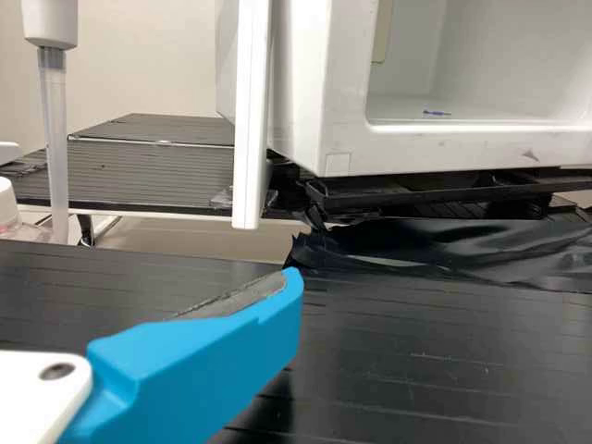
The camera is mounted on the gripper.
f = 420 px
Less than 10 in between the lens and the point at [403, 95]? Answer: no
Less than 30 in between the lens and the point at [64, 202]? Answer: yes
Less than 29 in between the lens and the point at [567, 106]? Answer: yes
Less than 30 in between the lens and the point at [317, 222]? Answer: yes
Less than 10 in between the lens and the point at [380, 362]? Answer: yes
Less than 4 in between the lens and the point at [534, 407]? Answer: no
